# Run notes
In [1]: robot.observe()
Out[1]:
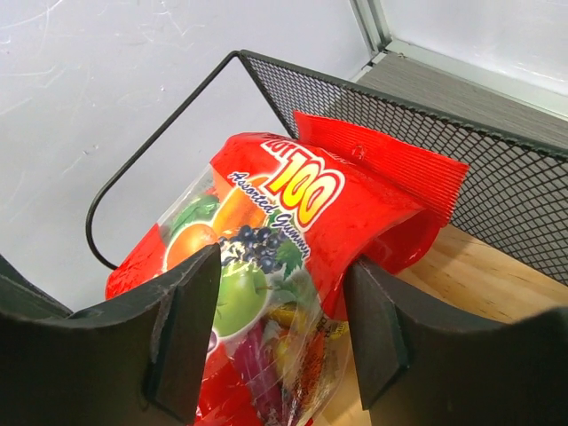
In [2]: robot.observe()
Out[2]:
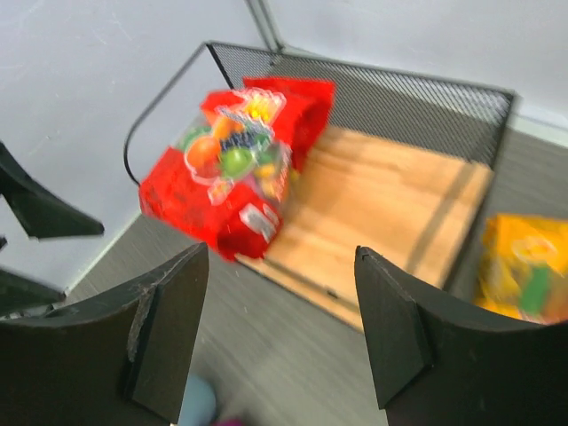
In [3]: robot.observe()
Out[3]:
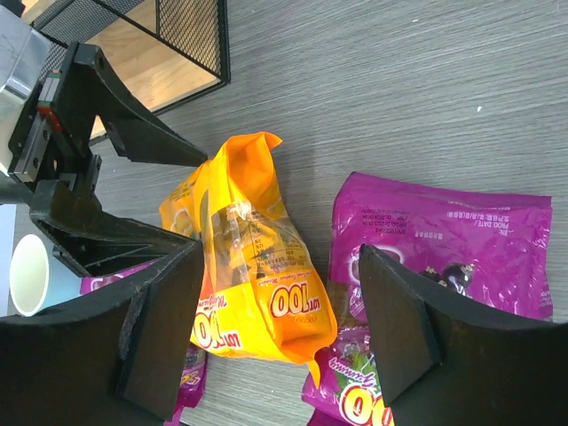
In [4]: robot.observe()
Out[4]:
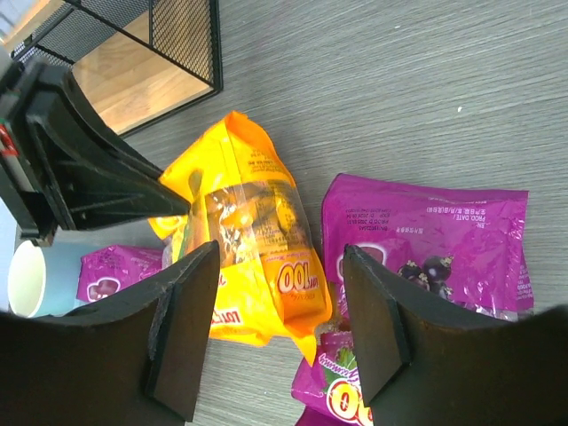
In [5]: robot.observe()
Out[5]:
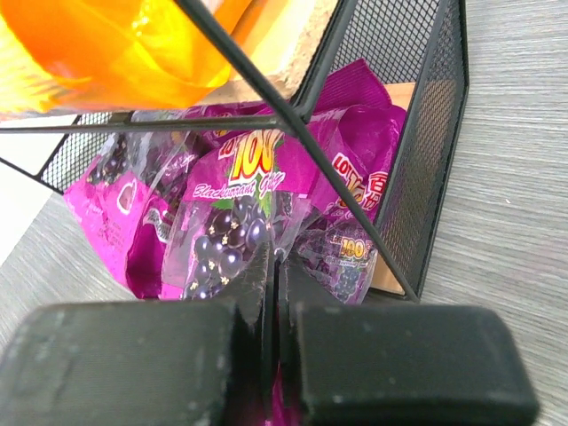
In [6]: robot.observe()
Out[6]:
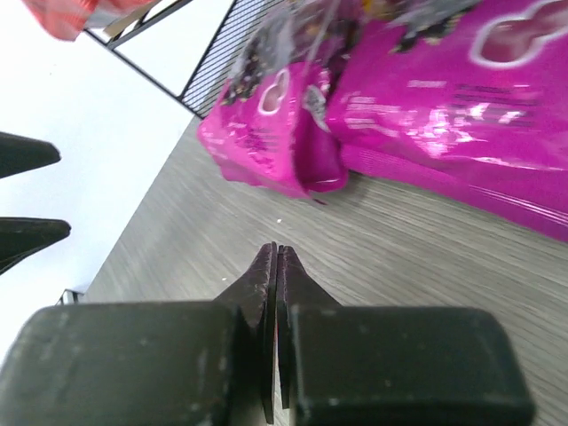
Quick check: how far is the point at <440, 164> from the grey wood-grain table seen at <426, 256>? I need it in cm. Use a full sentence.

The estimated distance from the grey wood-grain table seen at <426, 256> to the point at <440, 164> is 6.2 centimetres.

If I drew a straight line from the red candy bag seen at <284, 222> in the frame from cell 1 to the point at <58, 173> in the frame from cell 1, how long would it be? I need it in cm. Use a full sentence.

The actual distance between the red candy bag seen at <284, 222> in the frame from cell 1 and the point at <58, 173> in the frame from cell 1 is close to 42.1 centimetres.

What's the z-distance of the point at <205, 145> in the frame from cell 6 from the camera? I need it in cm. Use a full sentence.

The z-distance from the camera to the point at <205, 145> in the frame from cell 6 is 28.3 centimetres.

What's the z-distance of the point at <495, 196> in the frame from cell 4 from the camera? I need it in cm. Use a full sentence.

The point at <495, 196> in the frame from cell 4 has a depth from the camera of 20.2 centimetres.

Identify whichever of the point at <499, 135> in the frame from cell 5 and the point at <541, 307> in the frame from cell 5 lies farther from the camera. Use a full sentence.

Given the point at <499, 135> in the frame from cell 5 and the point at <541, 307> in the frame from cell 5, the farther one from the lens is the point at <499, 135> in the frame from cell 5.

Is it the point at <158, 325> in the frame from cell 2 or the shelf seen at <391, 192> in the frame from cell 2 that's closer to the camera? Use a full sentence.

Measured from the camera, the closer of the point at <158, 325> in the frame from cell 2 and the shelf seen at <391, 192> in the frame from cell 2 is the point at <158, 325> in the frame from cell 2.

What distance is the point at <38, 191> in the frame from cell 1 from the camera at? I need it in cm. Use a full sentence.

The distance from the camera to the point at <38, 191> in the frame from cell 1 comes out to 45.1 centimetres.

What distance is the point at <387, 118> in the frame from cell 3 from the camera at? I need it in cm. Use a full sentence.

The depth of the point at <387, 118> in the frame from cell 3 is 28.0 centimetres.

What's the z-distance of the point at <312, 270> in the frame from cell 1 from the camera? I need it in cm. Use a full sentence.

The z-distance from the camera to the point at <312, 270> in the frame from cell 1 is 13.5 centimetres.

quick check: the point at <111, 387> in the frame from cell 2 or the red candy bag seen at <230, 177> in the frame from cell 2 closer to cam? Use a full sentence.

Of the red candy bag seen at <230, 177> in the frame from cell 2 and the point at <111, 387> in the frame from cell 2, the one nearer the lens is the point at <111, 387> in the frame from cell 2.

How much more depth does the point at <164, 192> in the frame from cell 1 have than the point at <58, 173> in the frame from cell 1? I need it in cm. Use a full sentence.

With the point at <58, 173> in the frame from cell 1 set to zero depth, the point at <164, 192> in the frame from cell 1 sits at 8.3 centimetres.

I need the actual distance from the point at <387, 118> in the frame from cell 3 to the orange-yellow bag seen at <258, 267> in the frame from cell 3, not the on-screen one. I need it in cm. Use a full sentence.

The distance separating the point at <387, 118> in the frame from cell 3 and the orange-yellow bag seen at <258, 267> in the frame from cell 3 is roughly 16.1 centimetres.

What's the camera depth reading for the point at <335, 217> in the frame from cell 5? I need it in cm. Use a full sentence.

By my estimate, the point at <335, 217> in the frame from cell 5 is 15.9 centimetres from the camera.

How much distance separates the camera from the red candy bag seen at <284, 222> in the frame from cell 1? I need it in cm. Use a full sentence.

The distance between the lens and the red candy bag seen at <284, 222> in the frame from cell 1 is 15.4 centimetres.

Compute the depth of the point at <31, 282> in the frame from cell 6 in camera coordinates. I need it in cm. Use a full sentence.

From the lens, the point at <31, 282> in the frame from cell 6 is about 53.5 centimetres away.

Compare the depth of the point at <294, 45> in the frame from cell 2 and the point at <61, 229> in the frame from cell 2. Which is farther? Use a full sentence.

Between the point at <294, 45> in the frame from cell 2 and the point at <61, 229> in the frame from cell 2, the object deeper in the scene is the point at <294, 45> in the frame from cell 2.

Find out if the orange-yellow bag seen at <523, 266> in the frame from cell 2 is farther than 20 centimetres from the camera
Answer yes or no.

Yes.

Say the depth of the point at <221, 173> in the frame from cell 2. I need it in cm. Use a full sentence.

Measured from the camera, the point at <221, 173> in the frame from cell 2 is 30.4 centimetres away.

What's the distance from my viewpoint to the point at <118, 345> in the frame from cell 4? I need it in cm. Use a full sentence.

Seen from the camera, the point at <118, 345> in the frame from cell 4 lies at a depth of 6.2 centimetres.

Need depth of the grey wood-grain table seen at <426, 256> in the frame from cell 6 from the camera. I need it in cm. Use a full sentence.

Seen from the camera, the grey wood-grain table seen at <426, 256> in the frame from cell 6 lies at a depth of 19.6 centimetres.

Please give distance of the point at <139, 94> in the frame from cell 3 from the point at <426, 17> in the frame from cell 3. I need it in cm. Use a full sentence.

The estimated distance from the point at <426, 17> in the frame from cell 3 to the point at <139, 94> in the frame from cell 3 is 33.3 centimetres.

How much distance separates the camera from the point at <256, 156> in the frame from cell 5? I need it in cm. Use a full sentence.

The camera sees the point at <256, 156> in the frame from cell 5 at a depth of 16.6 centimetres.

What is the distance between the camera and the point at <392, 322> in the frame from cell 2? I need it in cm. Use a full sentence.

Along the camera's viewing axis, the point at <392, 322> in the frame from cell 2 is 9.8 centimetres out.

